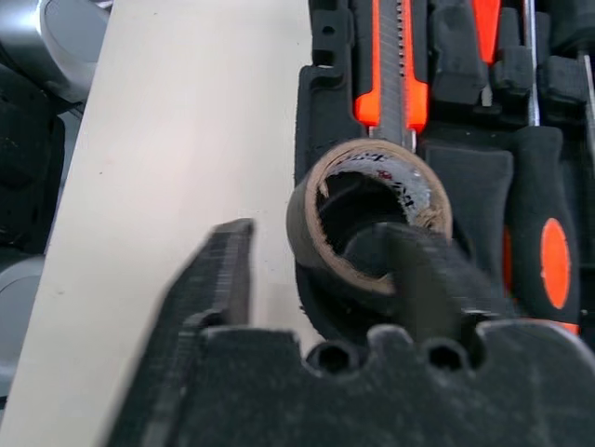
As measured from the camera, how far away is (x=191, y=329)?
2.71 inches

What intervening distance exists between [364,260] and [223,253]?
62 millimetres

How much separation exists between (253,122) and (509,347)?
13.6cm

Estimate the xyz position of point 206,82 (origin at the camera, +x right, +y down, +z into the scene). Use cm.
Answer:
(-4.0, -6.4, 17.2)

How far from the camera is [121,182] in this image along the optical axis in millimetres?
156

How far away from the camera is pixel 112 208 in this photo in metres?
0.153

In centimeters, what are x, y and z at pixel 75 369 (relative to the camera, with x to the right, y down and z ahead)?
(-8.1, 5.6, 13.6)

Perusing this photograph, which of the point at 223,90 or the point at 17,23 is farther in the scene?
the point at 17,23

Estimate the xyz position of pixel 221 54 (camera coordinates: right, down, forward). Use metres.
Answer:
(-0.034, -0.079, 0.177)

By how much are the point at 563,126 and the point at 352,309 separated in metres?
0.123

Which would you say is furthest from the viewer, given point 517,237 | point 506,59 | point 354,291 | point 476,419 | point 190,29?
point 190,29

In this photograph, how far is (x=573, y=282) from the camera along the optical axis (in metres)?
0.127

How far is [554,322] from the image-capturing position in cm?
12.3

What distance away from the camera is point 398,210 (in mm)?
135

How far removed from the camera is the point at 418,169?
0.121 meters

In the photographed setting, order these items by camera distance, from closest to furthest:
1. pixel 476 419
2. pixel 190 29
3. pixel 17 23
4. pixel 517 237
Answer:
pixel 476 419 → pixel 517 237 → pixel 190 29 → pixel 17 23

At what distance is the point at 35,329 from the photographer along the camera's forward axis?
0.138 metres

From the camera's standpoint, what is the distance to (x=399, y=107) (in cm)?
14.6

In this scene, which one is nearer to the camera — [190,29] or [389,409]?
[389,409]

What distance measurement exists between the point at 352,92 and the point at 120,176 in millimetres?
104

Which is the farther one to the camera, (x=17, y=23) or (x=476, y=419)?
(x=17, y=23)

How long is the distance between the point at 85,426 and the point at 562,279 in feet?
0.578

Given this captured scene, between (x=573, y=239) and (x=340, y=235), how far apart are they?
83 millimetres
